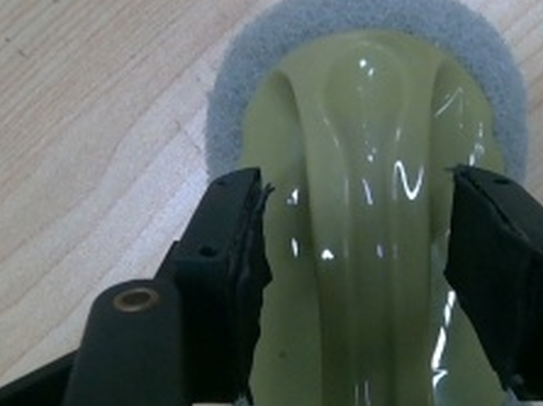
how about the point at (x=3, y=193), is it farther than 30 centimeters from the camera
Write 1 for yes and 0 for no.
0
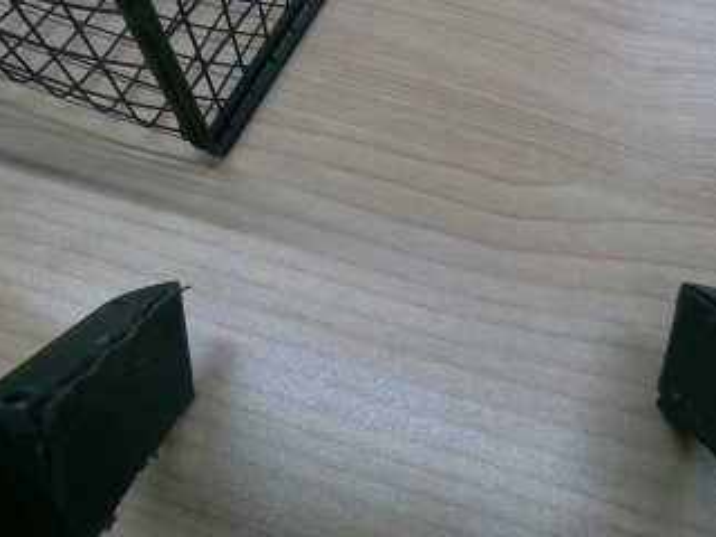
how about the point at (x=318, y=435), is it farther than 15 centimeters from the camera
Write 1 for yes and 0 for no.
0
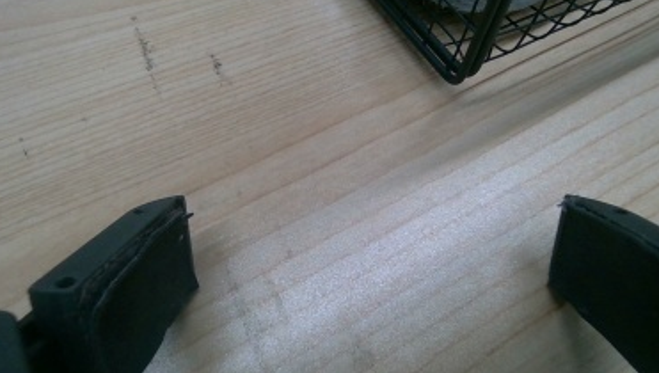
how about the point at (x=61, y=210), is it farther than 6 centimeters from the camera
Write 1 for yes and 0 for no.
1
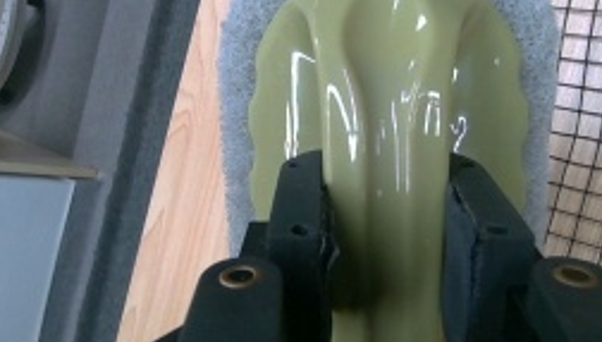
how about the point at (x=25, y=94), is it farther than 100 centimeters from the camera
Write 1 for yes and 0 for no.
1
